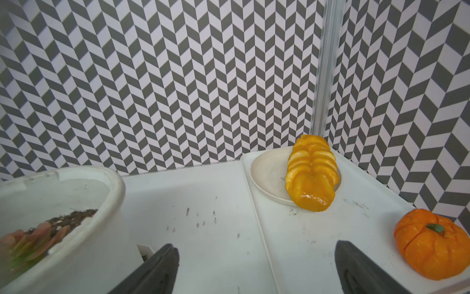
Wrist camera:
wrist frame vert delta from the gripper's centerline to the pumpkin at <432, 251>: 9.7cm down
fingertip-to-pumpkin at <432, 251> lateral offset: 22.2cm right
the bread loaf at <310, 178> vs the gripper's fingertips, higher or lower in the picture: higher
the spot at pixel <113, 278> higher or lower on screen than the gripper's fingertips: lower
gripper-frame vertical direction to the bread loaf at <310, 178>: down
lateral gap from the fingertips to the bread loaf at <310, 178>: 11.0cm right
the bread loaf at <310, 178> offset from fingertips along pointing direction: 17.3cm
